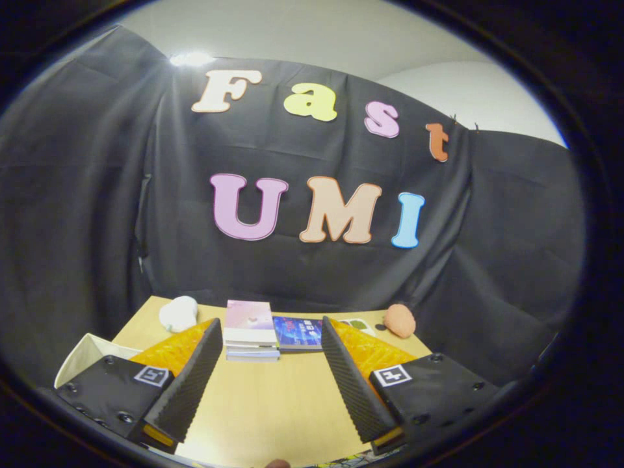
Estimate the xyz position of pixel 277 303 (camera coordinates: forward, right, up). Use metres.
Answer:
(0.983, -0.163, -0.389)

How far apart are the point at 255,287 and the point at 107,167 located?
2.960 ft

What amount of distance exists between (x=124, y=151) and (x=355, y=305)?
1389mm

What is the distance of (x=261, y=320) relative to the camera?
0.624 metres

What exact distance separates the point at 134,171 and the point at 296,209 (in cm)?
76.6

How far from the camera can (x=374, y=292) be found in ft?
3.546

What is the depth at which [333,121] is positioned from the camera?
90.0 centimetres

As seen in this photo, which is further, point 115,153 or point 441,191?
point 441,191

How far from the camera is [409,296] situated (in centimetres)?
113.7

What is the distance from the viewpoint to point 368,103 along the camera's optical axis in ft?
2.994

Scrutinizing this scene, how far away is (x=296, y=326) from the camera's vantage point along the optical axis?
2.198 ft

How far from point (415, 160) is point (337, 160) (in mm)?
470

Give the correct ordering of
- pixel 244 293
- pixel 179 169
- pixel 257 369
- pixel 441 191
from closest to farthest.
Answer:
pixel 257 369
pixel 179 169
pixel 244 293
pixel 441 191

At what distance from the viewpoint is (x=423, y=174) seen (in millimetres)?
1047

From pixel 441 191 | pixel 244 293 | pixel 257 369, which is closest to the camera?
pixel 257 369

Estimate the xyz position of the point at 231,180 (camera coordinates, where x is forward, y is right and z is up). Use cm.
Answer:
(85.6, -34.5, 27.3)

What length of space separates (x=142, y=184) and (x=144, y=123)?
34.0 centimetres

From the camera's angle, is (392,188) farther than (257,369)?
Yes

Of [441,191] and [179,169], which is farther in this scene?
[441,191]

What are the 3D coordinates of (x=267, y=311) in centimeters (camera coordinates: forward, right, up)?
(69.2, -15.0, -31.1)

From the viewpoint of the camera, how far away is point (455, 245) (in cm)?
115.0

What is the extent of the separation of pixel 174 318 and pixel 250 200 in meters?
0.626

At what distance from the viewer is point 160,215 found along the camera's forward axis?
0.782 m
